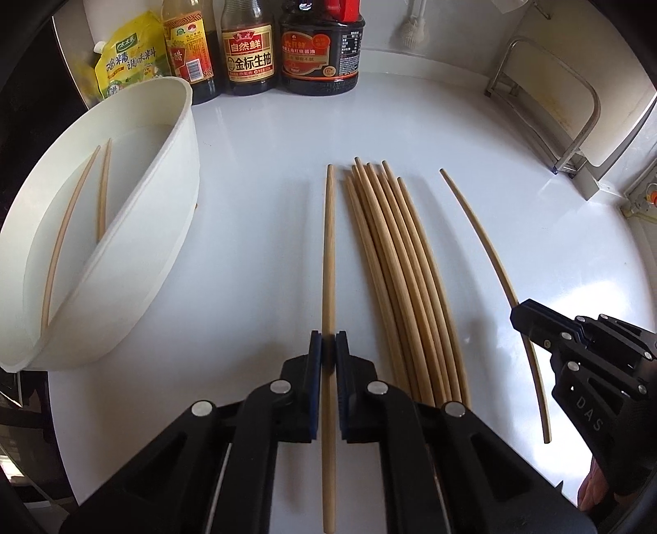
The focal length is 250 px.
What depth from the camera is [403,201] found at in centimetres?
18.3

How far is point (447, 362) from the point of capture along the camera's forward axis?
13.7cm

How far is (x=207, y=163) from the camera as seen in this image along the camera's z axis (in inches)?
7.87

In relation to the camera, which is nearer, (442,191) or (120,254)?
(120,254)

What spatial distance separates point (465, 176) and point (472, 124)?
134mm

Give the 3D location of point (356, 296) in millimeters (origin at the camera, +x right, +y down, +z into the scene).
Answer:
(18, 14, 159)

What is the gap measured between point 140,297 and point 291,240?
108mm

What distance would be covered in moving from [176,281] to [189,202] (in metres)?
0.056

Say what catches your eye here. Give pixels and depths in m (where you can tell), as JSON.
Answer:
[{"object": "yellow seasoning pouch", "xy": [123, 58]}, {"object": "white bench", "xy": [263, 173], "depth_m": 0.196}, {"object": "white tub", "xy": [164, 230], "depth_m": 0.121}, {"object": "tub stand sauce bottles", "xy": [251, 54]}]

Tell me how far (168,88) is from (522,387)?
0.394m

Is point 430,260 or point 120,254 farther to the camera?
point 430,260

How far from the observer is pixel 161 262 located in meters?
0.130

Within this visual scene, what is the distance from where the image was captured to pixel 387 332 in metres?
0.150

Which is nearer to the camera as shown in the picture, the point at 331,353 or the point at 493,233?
the point at 331,353

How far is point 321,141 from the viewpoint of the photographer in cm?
21.6

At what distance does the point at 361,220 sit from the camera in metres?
0.175

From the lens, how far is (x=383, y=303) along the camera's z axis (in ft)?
0.503

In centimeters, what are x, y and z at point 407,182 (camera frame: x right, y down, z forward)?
(6.9, -7.9, 20.0)
